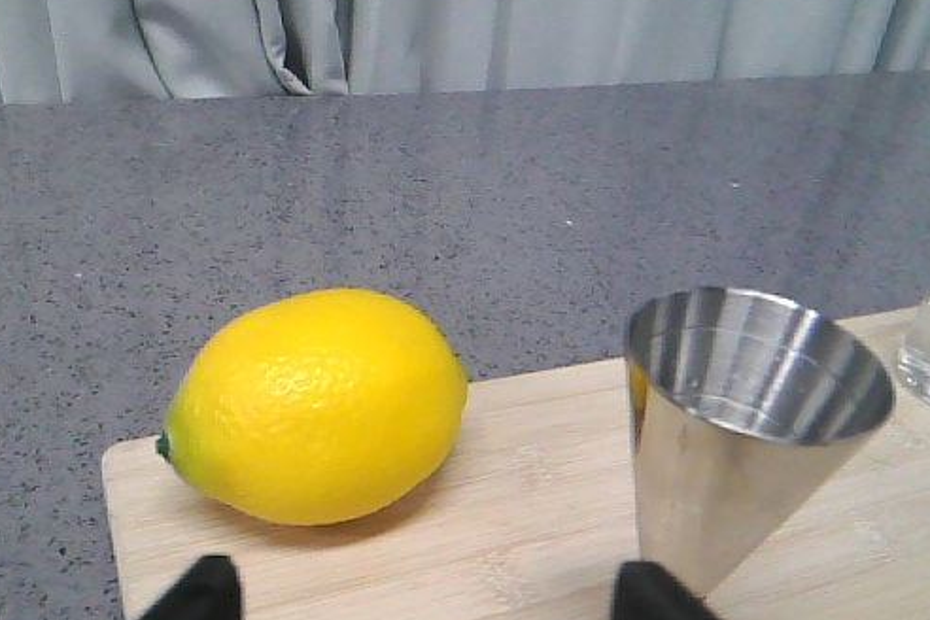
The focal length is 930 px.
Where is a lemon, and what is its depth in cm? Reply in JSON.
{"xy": [320, 405], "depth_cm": 24.3}
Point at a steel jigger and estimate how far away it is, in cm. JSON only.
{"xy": [757, 394], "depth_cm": 18.3}
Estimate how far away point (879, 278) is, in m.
0.480
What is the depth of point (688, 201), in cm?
53.6
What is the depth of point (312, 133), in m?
0.559
